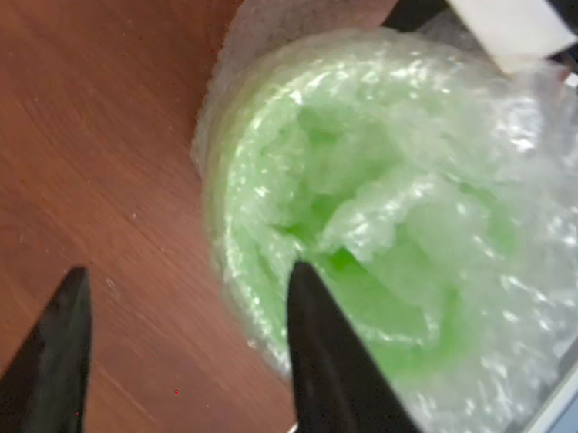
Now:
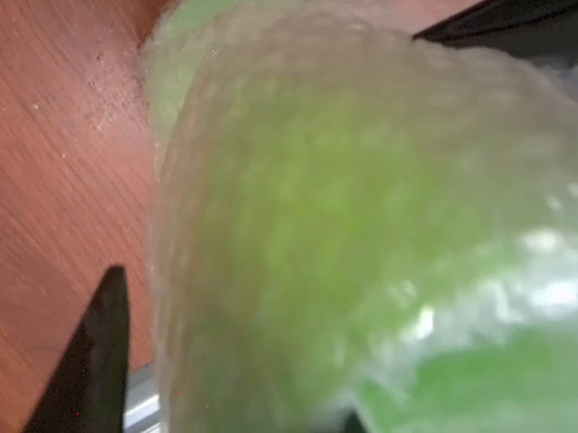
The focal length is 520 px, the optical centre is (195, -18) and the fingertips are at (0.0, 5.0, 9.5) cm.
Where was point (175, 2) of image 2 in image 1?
[203, 108]
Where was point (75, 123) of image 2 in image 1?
[163, 221]
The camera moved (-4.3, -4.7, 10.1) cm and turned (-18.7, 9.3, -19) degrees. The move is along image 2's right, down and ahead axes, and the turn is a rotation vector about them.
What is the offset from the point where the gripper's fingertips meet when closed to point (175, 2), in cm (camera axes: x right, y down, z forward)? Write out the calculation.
In image 1: (203, 108)
Lens distortion: small, but non-square pixels can throw off triangulation
Estimated depth ≈ 21.2 cm
Right of the camera = (x − centre x) × depth ÷ focal length = (175 − 195) × 21.2 ÷ 520 = -0.8 cm
Down from the camera = (y − centre y) × depth ÷ focal length = (2 − (-18)) × 21.2 ÷ 520 = 0.8 cm
Offset = (right, down, depth) − fingertips = (-0.8, 0.8, 21.2) − (0.0, 5.0, 9.5) = (-0.8, -4.2, 11.7) cm
Between the fingers? no
